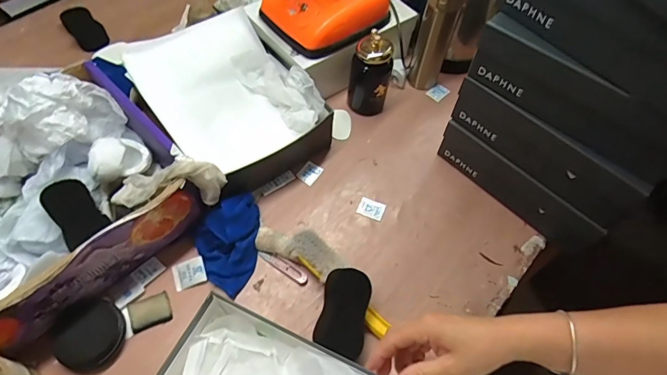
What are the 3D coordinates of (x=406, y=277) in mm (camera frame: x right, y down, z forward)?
(117, 144, 667)

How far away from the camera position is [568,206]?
0.650 m

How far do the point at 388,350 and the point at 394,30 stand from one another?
642 millimetres

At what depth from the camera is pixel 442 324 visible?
0.403 metres

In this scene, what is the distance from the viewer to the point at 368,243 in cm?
69.5

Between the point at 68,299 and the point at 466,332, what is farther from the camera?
the point at 68,299

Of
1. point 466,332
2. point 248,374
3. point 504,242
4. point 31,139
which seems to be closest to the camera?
point 466,332

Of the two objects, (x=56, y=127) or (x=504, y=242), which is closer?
(x=56, y=127)

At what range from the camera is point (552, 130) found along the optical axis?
1.981 ft

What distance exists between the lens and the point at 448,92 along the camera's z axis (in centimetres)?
89.6

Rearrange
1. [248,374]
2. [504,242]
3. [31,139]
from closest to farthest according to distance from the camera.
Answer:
[248,374] → [31,139] → [504,242]

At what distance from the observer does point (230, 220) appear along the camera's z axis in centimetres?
65.0

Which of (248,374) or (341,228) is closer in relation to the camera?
(248,374)

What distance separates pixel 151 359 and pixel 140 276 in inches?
4.98

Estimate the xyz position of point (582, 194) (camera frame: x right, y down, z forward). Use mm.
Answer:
(372, 10, 624)

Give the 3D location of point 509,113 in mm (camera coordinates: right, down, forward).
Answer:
(269, -113, 640)

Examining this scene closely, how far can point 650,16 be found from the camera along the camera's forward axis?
0.460 metres

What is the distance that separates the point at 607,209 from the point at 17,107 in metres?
0.861

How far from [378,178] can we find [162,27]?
2.240 ft

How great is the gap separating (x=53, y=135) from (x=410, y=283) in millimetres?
580

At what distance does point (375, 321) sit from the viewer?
621 millimetres

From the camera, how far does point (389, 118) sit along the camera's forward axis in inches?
32.94

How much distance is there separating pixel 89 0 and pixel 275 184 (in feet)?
2.389
